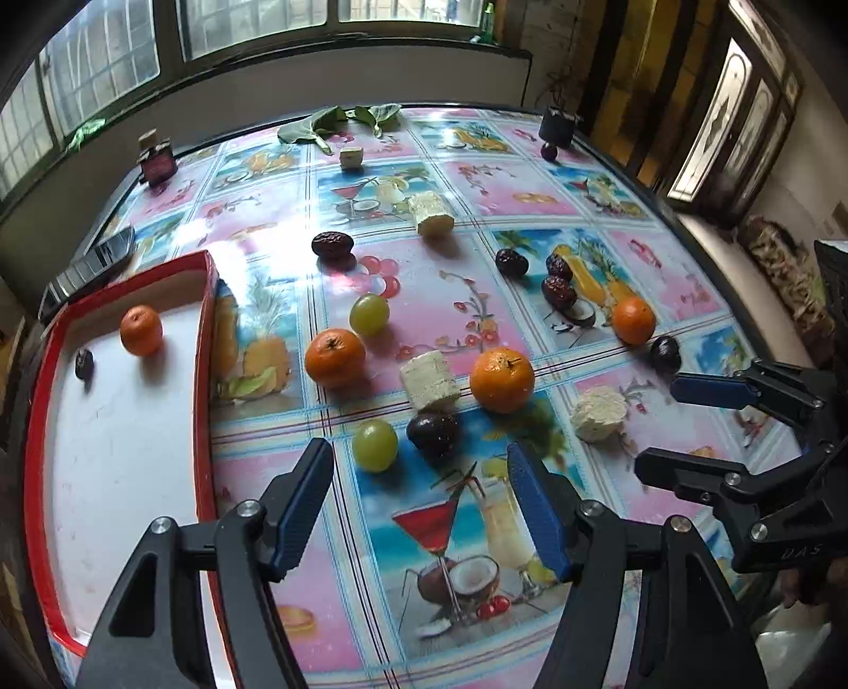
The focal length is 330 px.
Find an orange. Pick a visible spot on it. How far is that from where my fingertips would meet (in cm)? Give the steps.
Where the fingertips would meet: pixel (420, 443), depth ≈ 13.1 cm
Orange: pixel (502, 379), depth ≈ 16.2 cm
Ahead = object depth - fingertip depth = 16.2 - 13.1 = 3.1 cm
Right of the fingertips ≈ 4.1 cm
Down from the fingertips ≈ -2.4 cm
Distance = √(ahead² + right² + down²) = √(3.1² + 4.1² + (-2.4)²) = 5.7 cm
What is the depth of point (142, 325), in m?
0.161
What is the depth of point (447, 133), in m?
0.389
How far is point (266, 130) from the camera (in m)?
0.393
